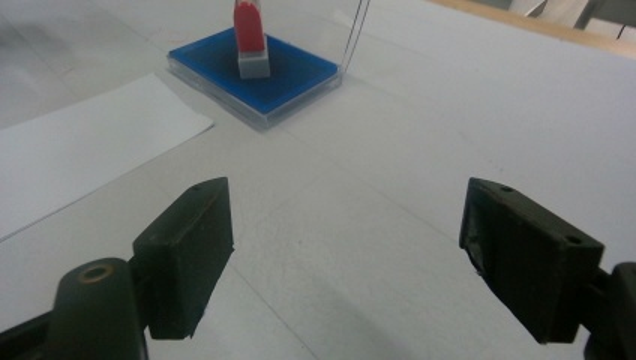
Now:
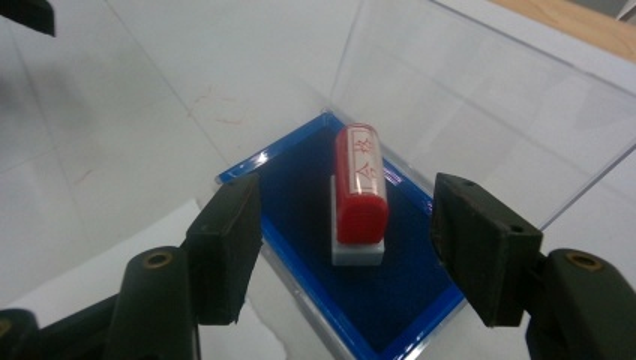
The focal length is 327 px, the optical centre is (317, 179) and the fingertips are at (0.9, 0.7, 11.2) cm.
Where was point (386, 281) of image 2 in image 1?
[273, 81]
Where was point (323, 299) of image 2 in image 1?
[235, 90]
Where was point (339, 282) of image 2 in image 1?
[245, 86]
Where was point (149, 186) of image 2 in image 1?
[119, 71]
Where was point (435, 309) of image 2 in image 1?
[300, 88]
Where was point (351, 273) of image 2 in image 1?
[253, 82]
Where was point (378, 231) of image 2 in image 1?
[260, 36]
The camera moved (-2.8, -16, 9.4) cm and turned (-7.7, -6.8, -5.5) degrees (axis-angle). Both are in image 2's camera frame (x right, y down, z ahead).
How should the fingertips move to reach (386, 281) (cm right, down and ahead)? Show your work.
Match in image 1: (273, 81)
Lens distortion: small
Corrected for the turn = (273, 81) rotated by (7.7, 6.8, 5.5) degrees = (323, 30)
Parallax in y = 30 - 281 = -251 px
Pixels from centre = 30 - 179 = -149 px
Depth = (focal length * move down - pixels from centre * move ahead) / parallax = (327 * (-16) - (-149) * 9.4) / (-251) = (-5232 - (-1400.6)) / (-251) = -3831.4 / (-251) = 15.3 cm
Right of the camera = (x - centre x) * depth / focal length = (386 - 317) * 15.3 / 327 = 3.2 cm
Down from the camera = (y - centre y) * depth / focal length = (281 - 179) * 15.3 / 327 = 4.8 cm
From the fingertips = (right, down, depth) - fingertips = (3.2, 4.8, 15.3) - (0.9, 0.7, 11.2) = (2.3, 4.1, 4.1) cm
Is that point where the fingertips would close? no
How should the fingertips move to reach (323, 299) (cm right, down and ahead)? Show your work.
Match in image 1: (235, 90)
Lens distortion: small
Corrected for the turn = (235, 90) rotated by (7.7, 6.8, 5.5) degrees = (284, 37)
Parallax in y = 37 - 299 = -262 px
Pixels from centre = 37 - 179 = -142 px
Depth = (focal length * move down - pixels from centre * move ahead) / parallax = (327 * (-16) - (-142) * 9.4) / (-262) = (-5232 - (-1334.8)) / (-262) = -3897.2 / (-262) = 14.9 cm
Right of the camera = (x - centre x) * depth / focal length = (323 - 317) * 14.9 / 327 = 0.3 cm
Down from the camera = (y - centre y) * depth / focal length = (299 - 179) * 14.9 / 327 = 5.5 cm
From the fingertips = (right, down, depth) - fingertips = (0.3, 5.5, 14.9) - (0.9, 0.7, 11.2) = (-0.6, 4.8, 3.7) cm
Is that point where the fingertips would close? no
